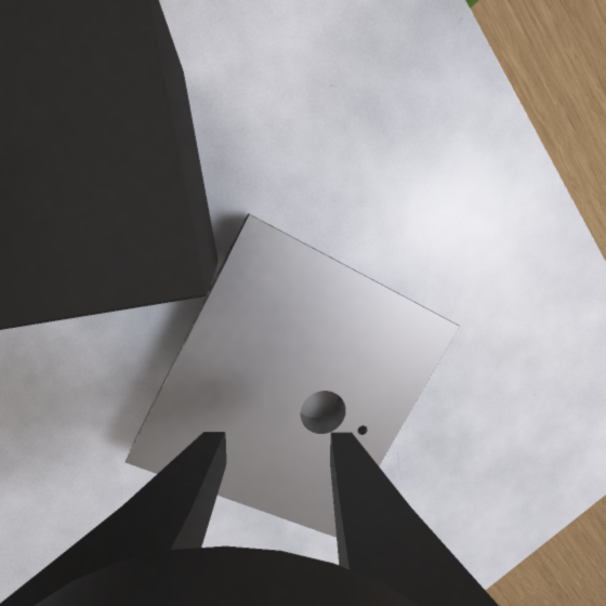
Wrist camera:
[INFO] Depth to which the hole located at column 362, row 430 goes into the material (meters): 0.007
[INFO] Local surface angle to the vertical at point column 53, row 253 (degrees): 90
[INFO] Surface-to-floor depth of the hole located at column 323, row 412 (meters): 0.018
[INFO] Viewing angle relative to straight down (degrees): 15
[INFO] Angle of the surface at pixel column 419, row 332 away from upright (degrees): 90
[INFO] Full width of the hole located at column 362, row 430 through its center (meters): 0.005
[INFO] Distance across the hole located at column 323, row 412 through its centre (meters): 0.023
